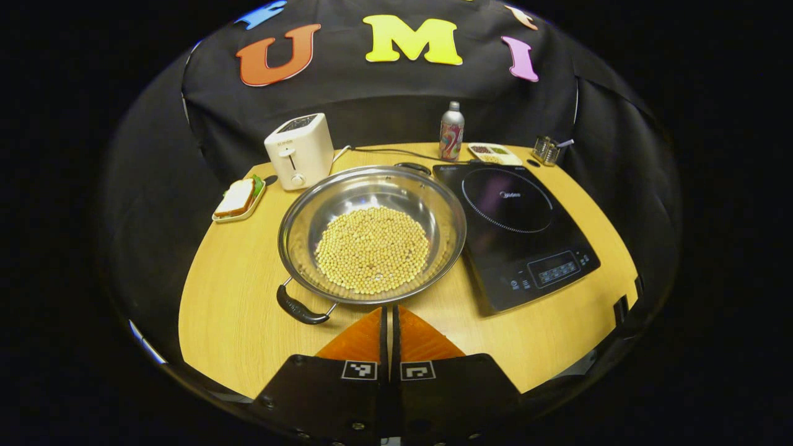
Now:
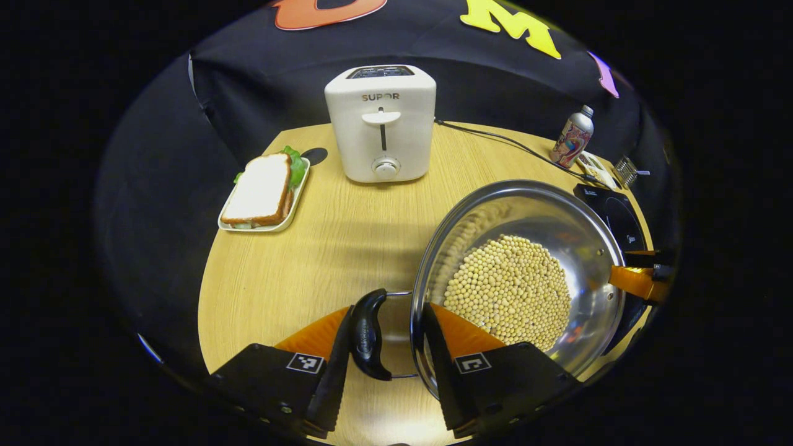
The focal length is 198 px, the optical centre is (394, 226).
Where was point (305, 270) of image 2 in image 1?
[253, 233]
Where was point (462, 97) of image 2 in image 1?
[370, 126]
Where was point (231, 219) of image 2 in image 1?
[219, 213]
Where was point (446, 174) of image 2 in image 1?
hidden
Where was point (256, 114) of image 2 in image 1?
[236, 152]
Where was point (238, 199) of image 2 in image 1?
[225, 203]
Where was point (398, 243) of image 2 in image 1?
hidden
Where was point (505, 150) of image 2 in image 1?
[393, 158]
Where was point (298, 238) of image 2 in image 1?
[253, 222]
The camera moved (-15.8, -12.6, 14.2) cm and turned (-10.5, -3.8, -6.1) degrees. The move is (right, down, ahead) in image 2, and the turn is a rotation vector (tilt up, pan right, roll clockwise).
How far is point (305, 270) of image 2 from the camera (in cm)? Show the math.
Match in image 1: (253, 233)
Lens distortion: too large to triangulate
Estimated depth ≈ 19.3 cm
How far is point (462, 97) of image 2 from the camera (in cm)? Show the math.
Match in image 1: (370, 126)
Lens distortion: too large to triangulate
Estimated depth ≈ 38.4 cm
